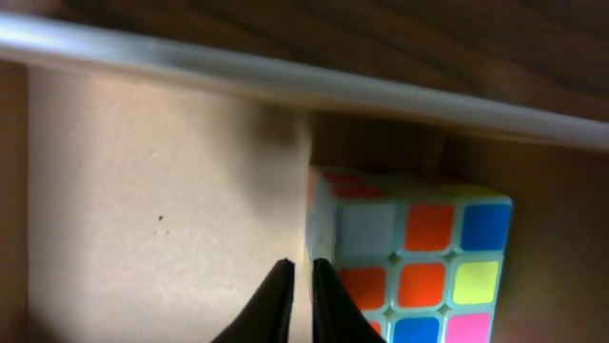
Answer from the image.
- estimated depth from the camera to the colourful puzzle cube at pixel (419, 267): 10 cm.
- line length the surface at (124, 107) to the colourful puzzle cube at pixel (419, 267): 13 cm.
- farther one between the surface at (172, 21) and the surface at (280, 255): The surface at (280, 255).
